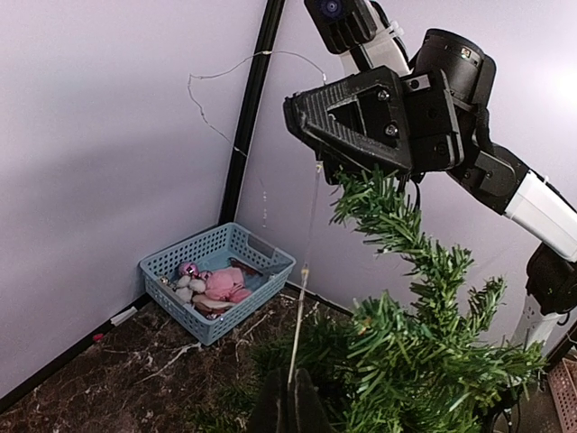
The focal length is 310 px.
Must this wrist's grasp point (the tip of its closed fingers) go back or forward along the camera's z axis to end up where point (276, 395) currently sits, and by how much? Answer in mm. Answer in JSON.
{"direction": "back", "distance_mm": 19}

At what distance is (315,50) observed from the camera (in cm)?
61.4

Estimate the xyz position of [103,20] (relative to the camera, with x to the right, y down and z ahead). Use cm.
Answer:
(-23.0, -25.5, 29.7)

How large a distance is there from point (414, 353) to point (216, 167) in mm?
650

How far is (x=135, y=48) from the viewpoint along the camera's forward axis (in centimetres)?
36.9

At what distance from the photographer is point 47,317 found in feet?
1.262

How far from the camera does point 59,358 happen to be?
41.8 cm

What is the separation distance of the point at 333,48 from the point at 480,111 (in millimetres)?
146

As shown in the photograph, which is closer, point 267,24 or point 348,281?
point 267,24

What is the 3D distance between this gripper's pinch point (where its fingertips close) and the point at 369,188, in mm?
108

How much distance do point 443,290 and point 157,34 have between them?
48.7cm

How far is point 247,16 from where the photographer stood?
560mm

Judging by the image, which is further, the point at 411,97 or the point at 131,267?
the point at 131,267

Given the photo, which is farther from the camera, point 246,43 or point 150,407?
point 246,43

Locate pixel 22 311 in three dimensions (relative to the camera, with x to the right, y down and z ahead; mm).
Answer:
(-385, 140, 335)

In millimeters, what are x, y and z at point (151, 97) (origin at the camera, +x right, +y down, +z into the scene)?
(-210, -193, 445)

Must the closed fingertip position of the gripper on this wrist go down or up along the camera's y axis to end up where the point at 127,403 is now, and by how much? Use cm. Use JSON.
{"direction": "down", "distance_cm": 23.8}

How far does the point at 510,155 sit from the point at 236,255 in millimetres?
682

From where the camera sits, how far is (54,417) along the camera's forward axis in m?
0.312

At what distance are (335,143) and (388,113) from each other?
0.046m

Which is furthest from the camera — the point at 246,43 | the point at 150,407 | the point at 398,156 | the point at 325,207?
the point at 325,207

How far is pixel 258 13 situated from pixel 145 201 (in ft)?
1.544

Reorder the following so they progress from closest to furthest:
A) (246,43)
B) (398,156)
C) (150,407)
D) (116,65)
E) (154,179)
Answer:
(398,156) < (116,65) < (150,407) < (154,179) < (246,43)

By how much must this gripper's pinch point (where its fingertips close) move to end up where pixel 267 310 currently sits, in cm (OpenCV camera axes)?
(-3.3, 15.1, 57.2)

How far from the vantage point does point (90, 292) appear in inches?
18.52

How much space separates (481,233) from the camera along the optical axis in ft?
1.919

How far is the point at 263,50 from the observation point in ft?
2.094
